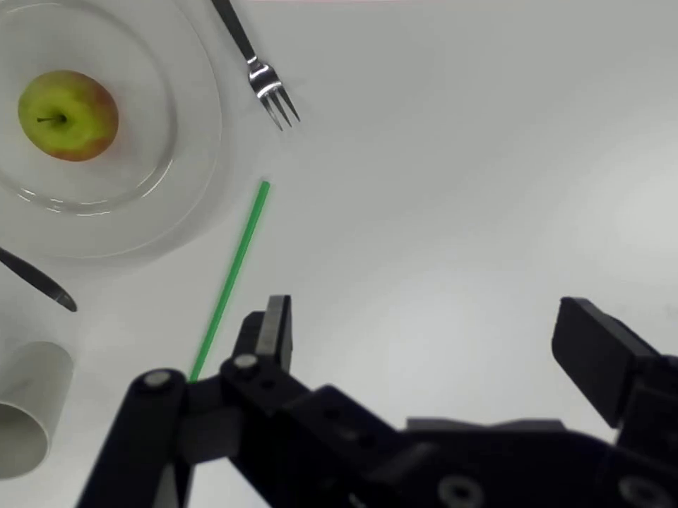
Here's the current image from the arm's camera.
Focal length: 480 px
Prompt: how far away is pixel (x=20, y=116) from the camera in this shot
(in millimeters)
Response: approximately 347 millimeters

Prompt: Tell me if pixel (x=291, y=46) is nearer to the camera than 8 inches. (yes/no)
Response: no

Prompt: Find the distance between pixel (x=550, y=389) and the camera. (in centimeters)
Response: approximately 63.8 centimeters

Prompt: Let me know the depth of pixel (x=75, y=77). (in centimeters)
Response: approximately 35.3 centimeters

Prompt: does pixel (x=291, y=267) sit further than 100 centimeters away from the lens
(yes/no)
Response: no

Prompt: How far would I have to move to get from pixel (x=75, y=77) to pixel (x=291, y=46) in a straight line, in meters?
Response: approximately 0.176 meters

